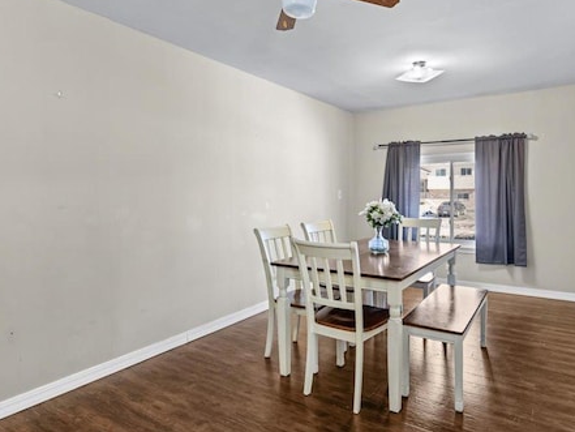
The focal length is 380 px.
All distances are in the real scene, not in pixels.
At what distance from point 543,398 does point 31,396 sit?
3130mm

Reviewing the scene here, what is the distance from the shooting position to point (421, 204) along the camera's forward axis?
5.35 meters

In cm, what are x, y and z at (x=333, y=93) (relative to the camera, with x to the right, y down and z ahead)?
(58, -155, 474)

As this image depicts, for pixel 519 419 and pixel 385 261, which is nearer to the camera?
pixel 519 419

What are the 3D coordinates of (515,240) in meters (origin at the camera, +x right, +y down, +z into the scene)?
(2.79, 0.30, 4.48)

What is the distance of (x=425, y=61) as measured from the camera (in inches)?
138

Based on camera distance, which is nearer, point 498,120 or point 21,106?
point 21,106

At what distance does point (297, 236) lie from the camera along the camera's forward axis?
4.77m

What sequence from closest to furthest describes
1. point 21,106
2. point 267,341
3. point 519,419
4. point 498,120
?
point 519,419, point 21,106, point 267,341, point 498,120

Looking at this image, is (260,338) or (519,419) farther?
(260,338)

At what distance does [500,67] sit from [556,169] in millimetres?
1576

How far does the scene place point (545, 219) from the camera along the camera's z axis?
437 centimetres

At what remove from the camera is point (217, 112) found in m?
3.72

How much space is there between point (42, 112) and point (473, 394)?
3256 mm

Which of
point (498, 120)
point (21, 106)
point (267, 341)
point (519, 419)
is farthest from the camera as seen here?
point (498, 120)

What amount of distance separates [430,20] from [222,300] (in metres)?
3.02

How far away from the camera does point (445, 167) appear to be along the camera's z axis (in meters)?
5.15

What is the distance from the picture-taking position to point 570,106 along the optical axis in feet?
13.6

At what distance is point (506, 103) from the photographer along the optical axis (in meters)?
4.54

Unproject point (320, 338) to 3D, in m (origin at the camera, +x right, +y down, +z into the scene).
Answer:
(0.30, 1.08, 3.43)

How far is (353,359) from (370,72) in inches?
108

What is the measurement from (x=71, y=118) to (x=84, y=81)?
0.92 feet

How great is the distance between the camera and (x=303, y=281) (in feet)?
8.00
